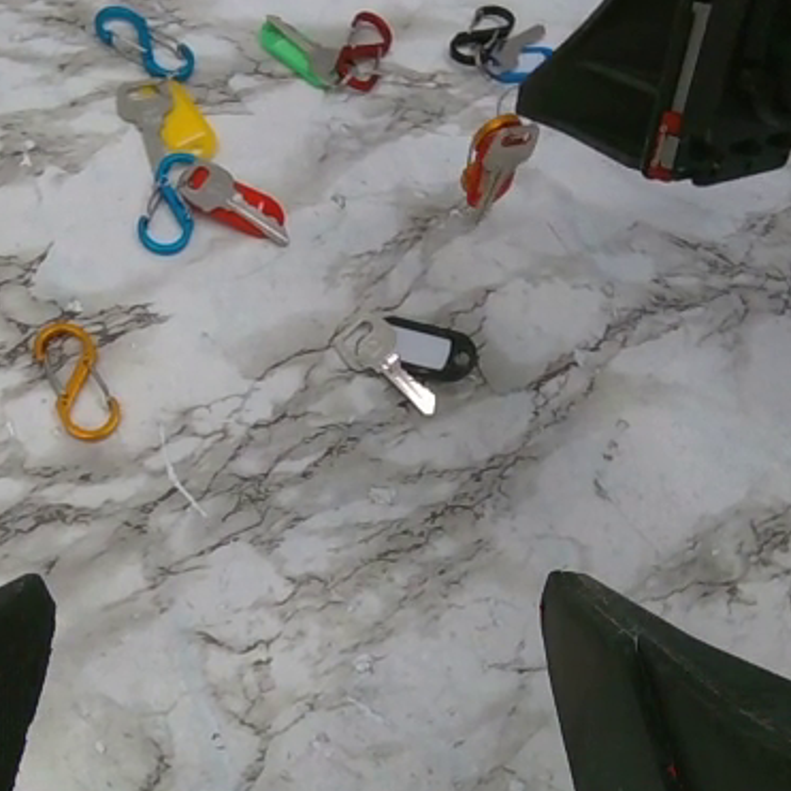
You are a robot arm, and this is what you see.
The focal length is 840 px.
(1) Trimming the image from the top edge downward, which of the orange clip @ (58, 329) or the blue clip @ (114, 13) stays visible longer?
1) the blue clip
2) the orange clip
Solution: 2) the orange clip
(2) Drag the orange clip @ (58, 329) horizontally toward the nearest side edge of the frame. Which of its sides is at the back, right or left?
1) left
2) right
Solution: 2) right
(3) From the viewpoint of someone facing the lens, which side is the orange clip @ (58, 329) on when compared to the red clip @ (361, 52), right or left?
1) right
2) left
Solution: 1) right
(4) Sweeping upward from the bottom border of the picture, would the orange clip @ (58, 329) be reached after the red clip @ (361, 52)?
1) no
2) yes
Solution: 1) no
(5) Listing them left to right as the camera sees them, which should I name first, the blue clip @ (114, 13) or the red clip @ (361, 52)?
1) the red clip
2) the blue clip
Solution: 2) the blue clip
